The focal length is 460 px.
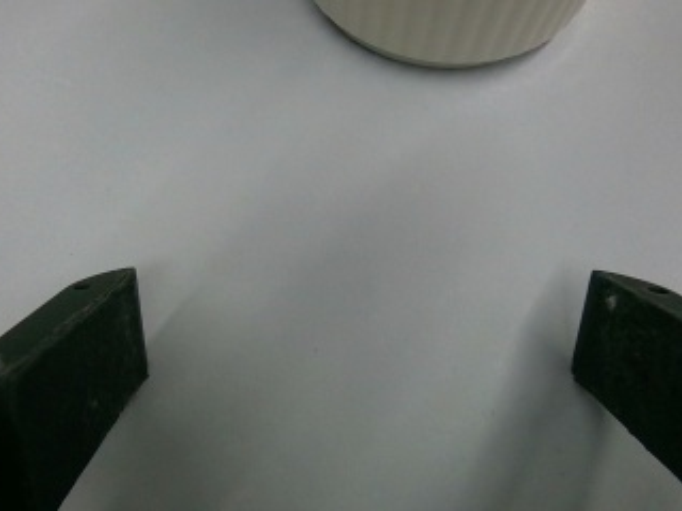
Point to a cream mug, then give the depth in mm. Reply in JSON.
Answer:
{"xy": [450, 30], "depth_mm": 114}

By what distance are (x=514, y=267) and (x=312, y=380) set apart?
0.053m

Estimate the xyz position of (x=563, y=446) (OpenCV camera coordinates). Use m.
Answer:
(0.044, 0.038, 0.094)

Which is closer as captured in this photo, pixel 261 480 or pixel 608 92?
pixel 261 480

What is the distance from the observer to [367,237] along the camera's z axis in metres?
0.110

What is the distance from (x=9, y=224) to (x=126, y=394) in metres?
0.062

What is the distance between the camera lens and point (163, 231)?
0.354 feet

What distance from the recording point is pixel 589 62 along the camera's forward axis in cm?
13.4

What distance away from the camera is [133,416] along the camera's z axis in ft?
0.302

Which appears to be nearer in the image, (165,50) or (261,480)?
(261,480)

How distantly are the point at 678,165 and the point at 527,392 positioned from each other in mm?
74

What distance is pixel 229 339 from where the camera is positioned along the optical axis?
99 mm

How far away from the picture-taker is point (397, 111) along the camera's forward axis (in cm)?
12.4

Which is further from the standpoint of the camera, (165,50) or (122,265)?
(165,50)

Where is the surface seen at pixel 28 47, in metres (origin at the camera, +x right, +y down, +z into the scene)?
(-0.090, -0.060, 0.128)

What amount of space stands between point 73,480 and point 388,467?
0.184 ft

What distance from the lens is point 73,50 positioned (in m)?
0.128

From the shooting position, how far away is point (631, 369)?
0.253 ft
